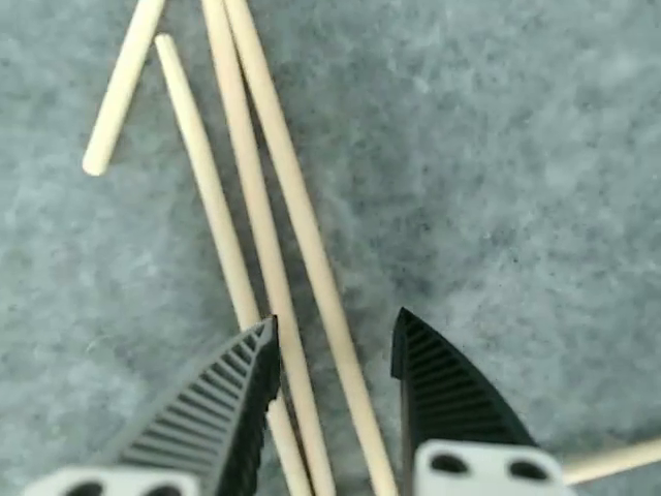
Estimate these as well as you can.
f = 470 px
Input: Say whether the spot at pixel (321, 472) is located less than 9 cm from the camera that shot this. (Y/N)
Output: N
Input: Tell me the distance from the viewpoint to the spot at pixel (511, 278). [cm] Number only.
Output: 14.8
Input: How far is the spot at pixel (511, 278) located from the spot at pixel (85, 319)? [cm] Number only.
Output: 13.6
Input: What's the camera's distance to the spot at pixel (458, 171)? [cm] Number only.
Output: 14.2
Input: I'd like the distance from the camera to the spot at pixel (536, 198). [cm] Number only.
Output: 14.4
